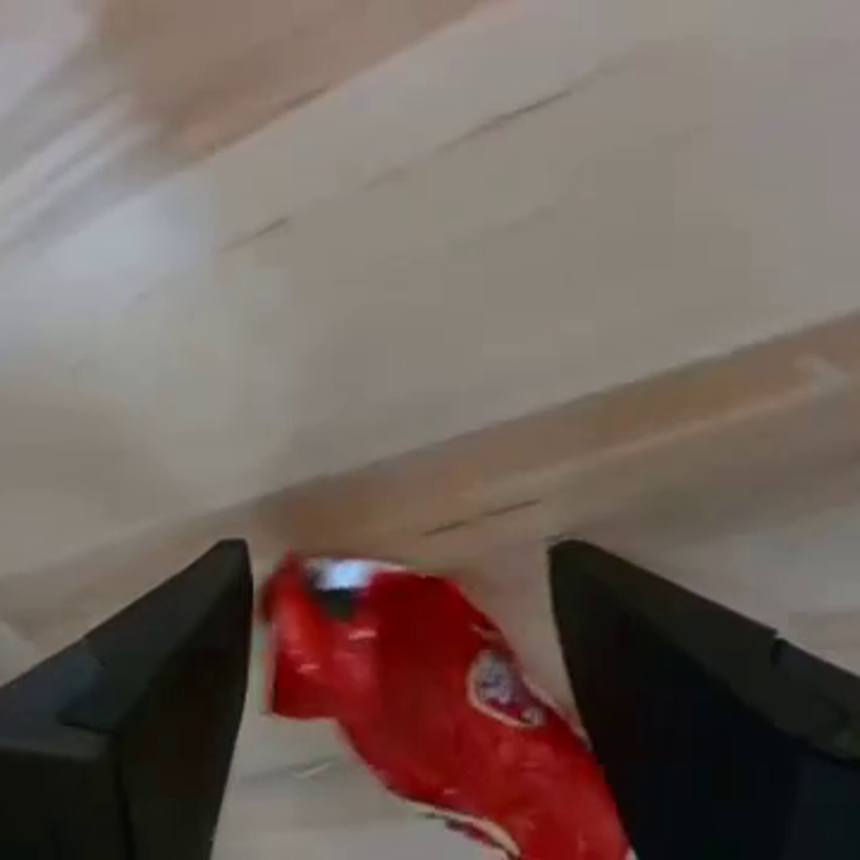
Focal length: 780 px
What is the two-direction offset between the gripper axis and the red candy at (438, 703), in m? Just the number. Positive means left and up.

[-0.004, -0.016]

